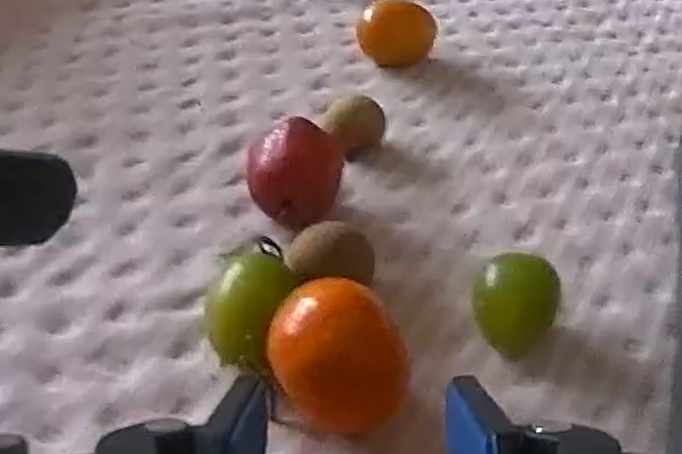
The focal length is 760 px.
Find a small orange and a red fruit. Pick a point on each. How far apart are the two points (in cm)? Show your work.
Small orange: at (339, 362), depth ≈ 18.0 cm
Red fruit: at (293, 167), depth ≈ 25.2 cm
Difference across the image ≈ 5.3 cm
Depth difference = 25.2 - 18.0 = 7.2 cm
Total distance = √(difference across the image² + depth difference²) = √(5.3² + 7.2²) = 8.9 cm
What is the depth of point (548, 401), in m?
0.210
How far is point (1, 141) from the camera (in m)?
0.291
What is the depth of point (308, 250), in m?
0.227
